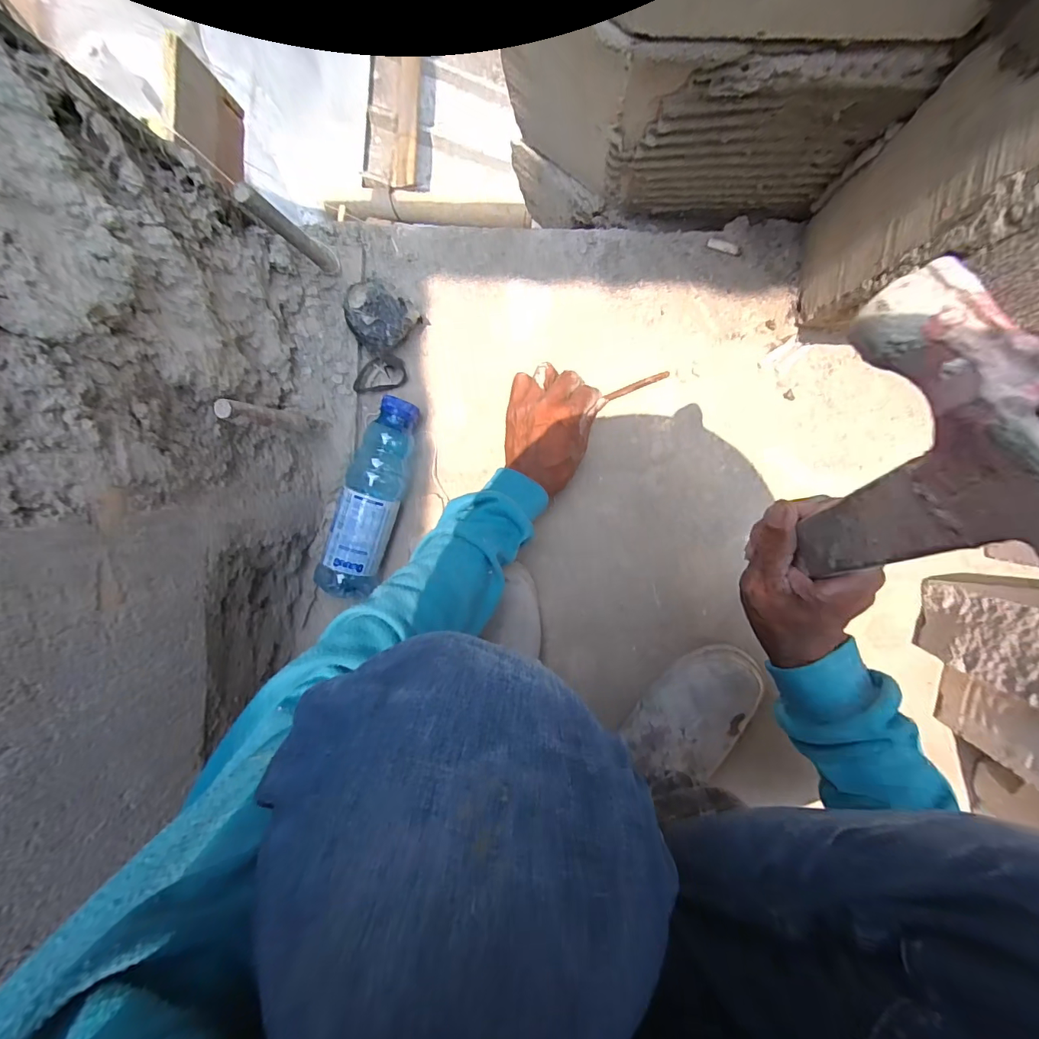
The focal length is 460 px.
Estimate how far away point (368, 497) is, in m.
0.470
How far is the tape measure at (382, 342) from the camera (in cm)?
48.3
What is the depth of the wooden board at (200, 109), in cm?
50.7
